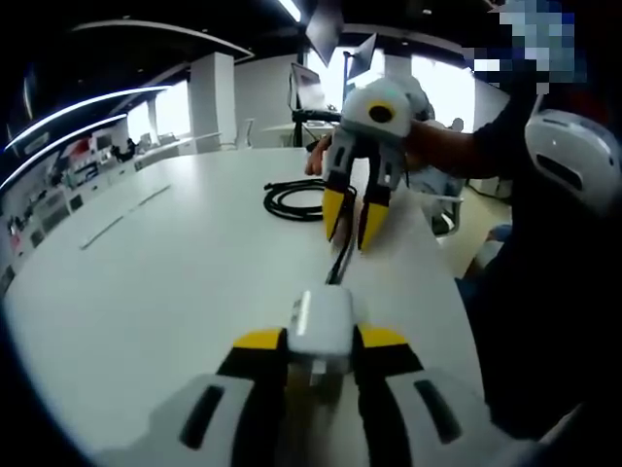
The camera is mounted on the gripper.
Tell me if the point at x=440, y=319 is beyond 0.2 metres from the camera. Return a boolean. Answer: False
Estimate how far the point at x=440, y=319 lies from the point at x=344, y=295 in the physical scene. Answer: Roughly 0.09 metres
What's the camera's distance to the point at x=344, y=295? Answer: Roughly 0.12 metres
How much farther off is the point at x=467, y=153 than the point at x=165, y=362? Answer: Roughly 0.18 metres
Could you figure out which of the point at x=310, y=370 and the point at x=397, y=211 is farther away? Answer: The point at x=397, y=211
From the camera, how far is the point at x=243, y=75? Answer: Roughly 3.70 metres
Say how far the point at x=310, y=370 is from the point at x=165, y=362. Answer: Roughly 0.11 metres
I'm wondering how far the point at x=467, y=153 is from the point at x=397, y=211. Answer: Roughly 0.20 metres
